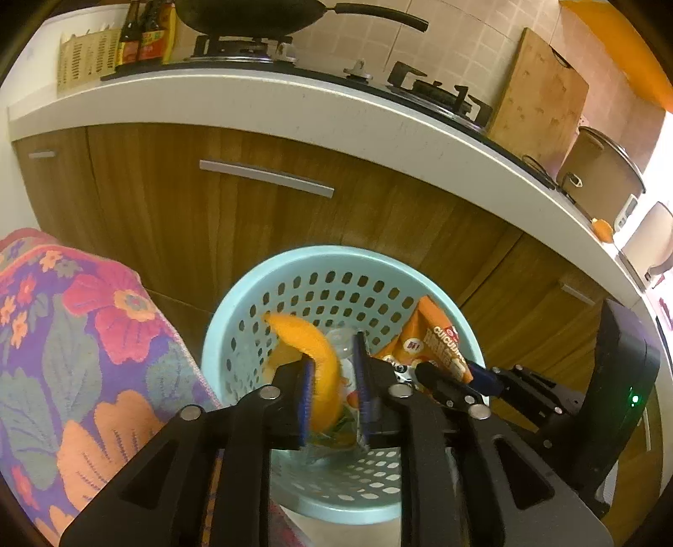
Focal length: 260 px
How far away from the viewer does the point at (446, 88) sit? Report lengths in inches. Answer: 21.9
Find the distance between the point at (275, 420) and the camera. Report lengths in inches. Answer: 2.7
I'd like to know which is nearer the camera: the point at (553, 253) or the point at (268, 65). Answer: point at (268, 65)
Estimate the distance from the camera to the point at (472, 136). Report lengths in inches. Answer: 9.5
What's the depth of the point at (221, 156) in this frame? Report lengths in inches. Answer: 8.9
